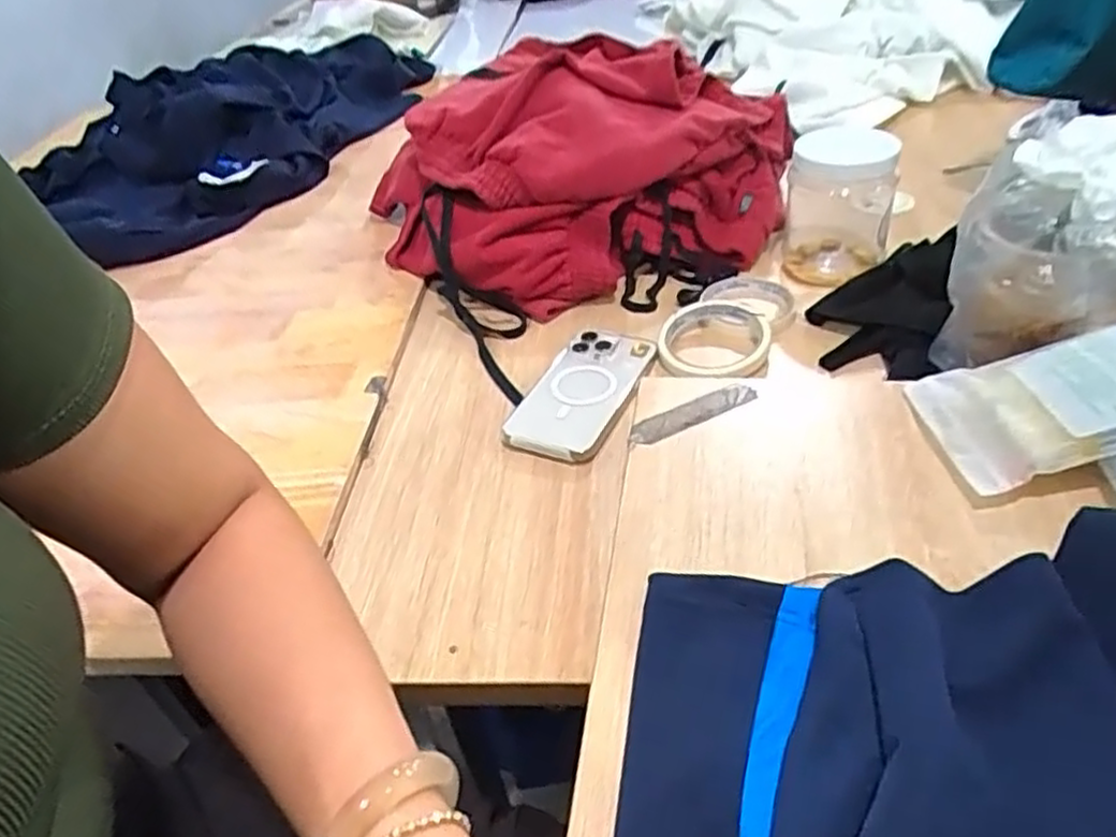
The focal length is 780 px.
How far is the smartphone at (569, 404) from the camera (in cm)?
64.4
